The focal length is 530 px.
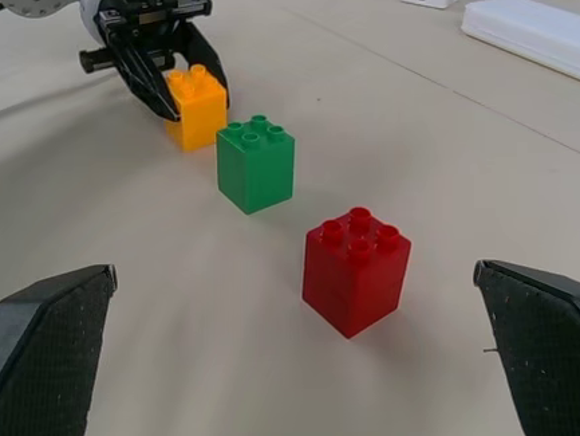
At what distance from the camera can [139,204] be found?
290mm

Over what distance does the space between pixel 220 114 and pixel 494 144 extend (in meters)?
0.184

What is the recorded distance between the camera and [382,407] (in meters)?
0.189

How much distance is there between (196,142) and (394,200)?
0.428 ft

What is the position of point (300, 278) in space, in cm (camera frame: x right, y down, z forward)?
(0.5, 2.8, 24.6)

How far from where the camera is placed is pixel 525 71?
47.7cm

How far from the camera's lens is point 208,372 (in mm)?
201

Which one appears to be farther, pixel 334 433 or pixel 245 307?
pixel 245 307

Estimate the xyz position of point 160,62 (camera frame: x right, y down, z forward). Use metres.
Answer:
(-0.091, -0.109, 0.371)

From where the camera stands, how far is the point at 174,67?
1.272 ft

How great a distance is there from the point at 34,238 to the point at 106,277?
0.194 m

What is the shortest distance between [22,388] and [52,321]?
1.2 cm

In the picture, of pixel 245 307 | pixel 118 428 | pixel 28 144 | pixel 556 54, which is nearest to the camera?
pixel 118 428

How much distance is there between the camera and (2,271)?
0.242m

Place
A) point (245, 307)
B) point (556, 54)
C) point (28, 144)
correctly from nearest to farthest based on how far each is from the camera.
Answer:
point (245, 307), point (28, 144), point (556, 54)

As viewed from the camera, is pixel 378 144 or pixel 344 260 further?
pixel 378 144

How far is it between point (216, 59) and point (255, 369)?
244mm

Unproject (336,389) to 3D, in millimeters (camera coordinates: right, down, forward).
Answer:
(17, 64, 195)

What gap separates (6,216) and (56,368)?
23.6 centimetres

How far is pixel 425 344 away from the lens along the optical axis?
0.703 ft

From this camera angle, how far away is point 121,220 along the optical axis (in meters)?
0.278

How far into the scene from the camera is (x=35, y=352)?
0.068 meters

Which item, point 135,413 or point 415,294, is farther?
point 415,294
